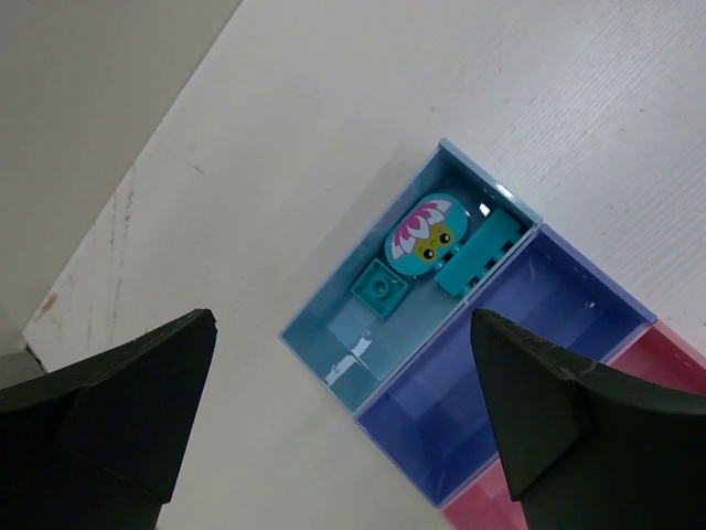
(1) I want to know how far point 93,195 is from the camera. (in cm)
Solution: 41.4 cm
(2) Which is at a greater distance from the camera, point 534,125 or point 92,329?
Solution: point 92,329
(3) Which is closer to where the photo was taken from, point 538,380 or point 98,155?
Solution: point 538,380
(4) Which is the more faraway one, point 299,54 or point 423,473?
Solution: point 299,54
(5) How far is point 92,329 to point 534,125 (cm)?
Solution: 45.8 cm
(6) Judging from the image, how far is point 98,155 from point 93,195 (cm)?
Solution: 5.1 cm
